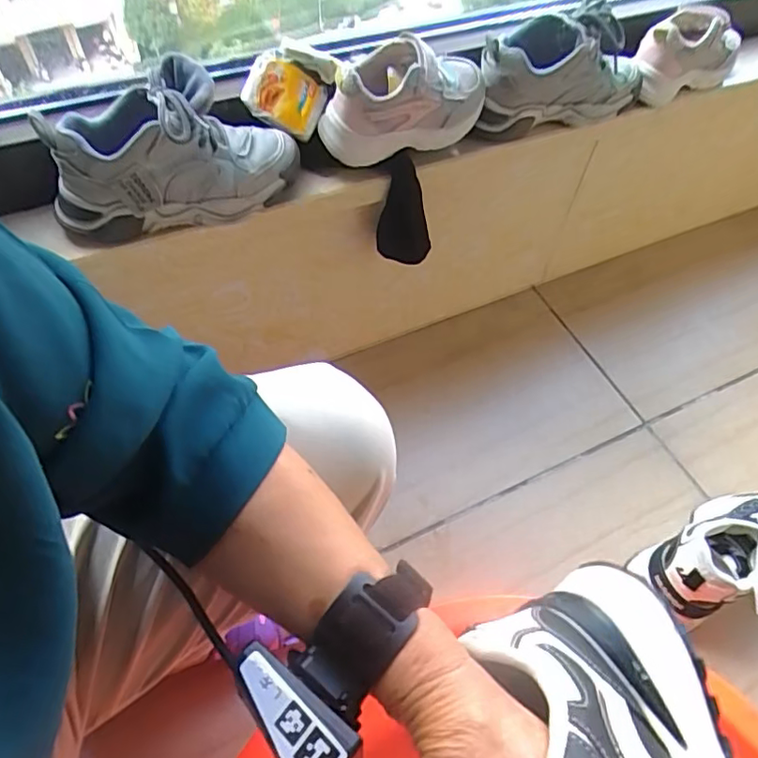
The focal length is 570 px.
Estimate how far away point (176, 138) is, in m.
0.46
